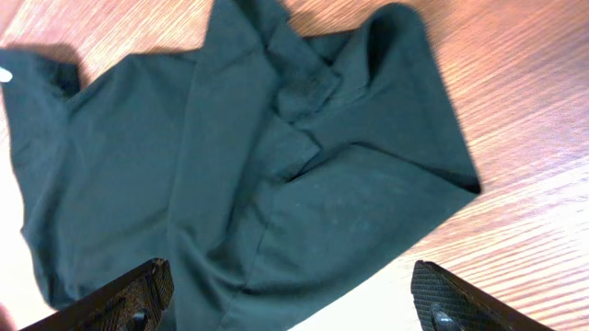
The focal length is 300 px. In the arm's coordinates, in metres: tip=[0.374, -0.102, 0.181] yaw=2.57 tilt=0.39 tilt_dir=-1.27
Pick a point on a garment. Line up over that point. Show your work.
Garment: pixel (254, 159)
Going straight down, the gripper lands at: (355, 167)
Offset right in the image ≈ -0.102 m
Offset up in the image ≈ 0.001 m
Image right, in the arm's axes = (cos(yaw), sin(yaw)) = (cos(2.57), sin(2.57)) = (-0.841, 0.541)
Image up, in the arm's axes = (-sin(yaw), cos(yaw)) = (-0.541, -0.841)
Move = offset right × image right + offset up × image up = -0.102 × (-0.841, 0.541) + 0.001 × (-0.541, -0.841) = (0.085, -0.056) m
Target = tip + move = (0.374, -0.102) + (0.085, -0.056) = (0.459, -0.158) m
Distance to move = √(0.085² + (-0.056)²) = 0.102 m
Lined up to begin with (within 0.02 m)? 0.102 ≥ 0.02, so no
